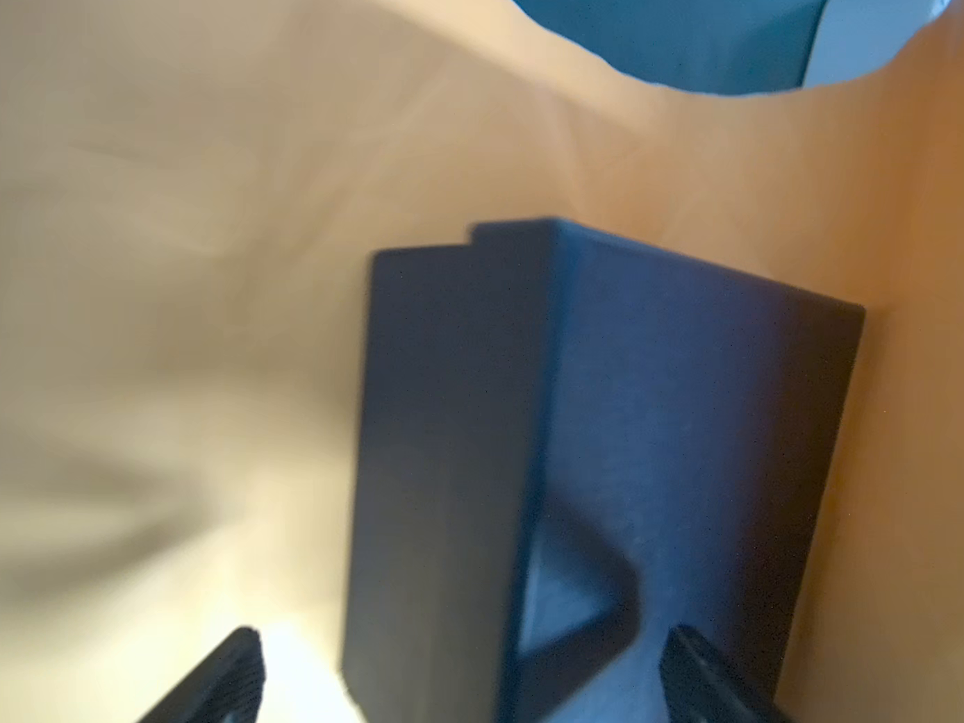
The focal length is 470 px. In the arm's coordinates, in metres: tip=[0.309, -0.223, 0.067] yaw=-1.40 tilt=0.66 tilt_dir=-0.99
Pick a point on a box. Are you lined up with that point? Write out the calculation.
Box: at (594, 461)
Where the gripper would land if lowered straight down: (464, 661)
Error right in the image: about 0.017 m
Error up in the image: about 0.042 m
Image right, in the arm's axes = (cos(yaw), sin(yaw)) = (cos(-1.40), sin(-1.40)) = (0.170, -0.985)
Image up, in the arm's axes = (-sin(yaw), cos(yaw)) = (0.985, 0.170)
Move = error right * image right + error up * image up = 0.017 * (0.170, -0.985) + 0.042 * (0.985, 0.170) = (0.044, -0.010) m
New position = tip + move = (0.309, -0.223) + (0.044, -0.010) = (0.353, -0.233) m
Distance to move = sqrt(0.044^2 + (-0.010)^2) = 0.045 m
Lined up (within 0.02 m)? 0.045 >= 0.02, so no
